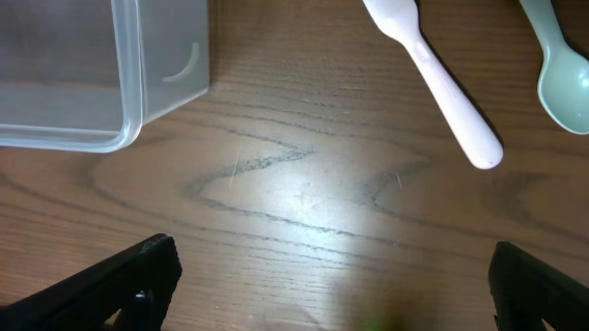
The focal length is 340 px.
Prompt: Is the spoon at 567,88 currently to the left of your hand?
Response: No.

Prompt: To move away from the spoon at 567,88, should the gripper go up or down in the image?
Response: down

